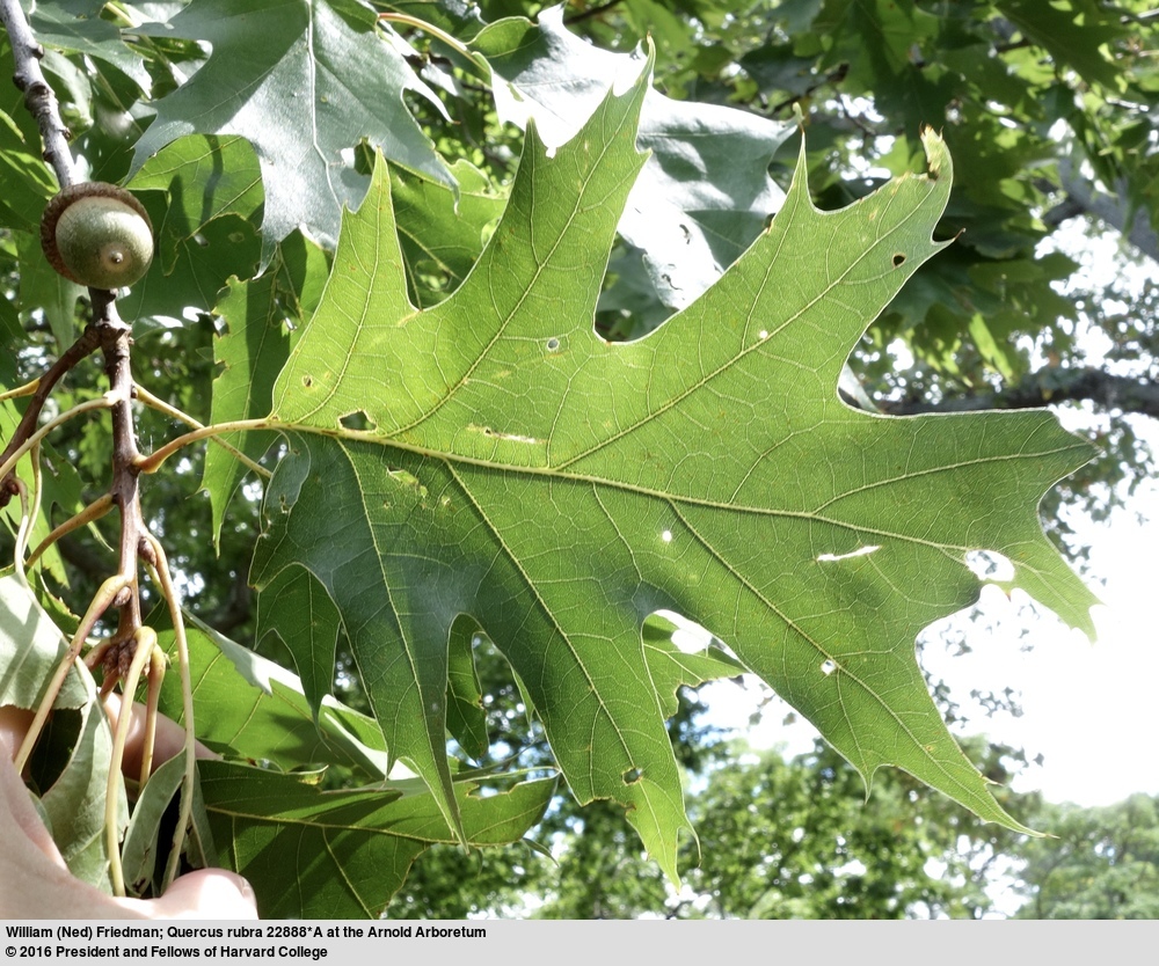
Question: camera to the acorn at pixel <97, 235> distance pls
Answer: 30 centimeters.

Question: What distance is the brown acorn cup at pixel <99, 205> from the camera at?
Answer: 30 centimeters.

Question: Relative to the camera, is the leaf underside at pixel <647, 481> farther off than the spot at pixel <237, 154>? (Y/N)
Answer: N.

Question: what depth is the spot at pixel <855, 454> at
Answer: 29 centimeters.

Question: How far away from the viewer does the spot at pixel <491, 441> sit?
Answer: 30 centimeters.

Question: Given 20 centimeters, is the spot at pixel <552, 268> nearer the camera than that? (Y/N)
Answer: N.

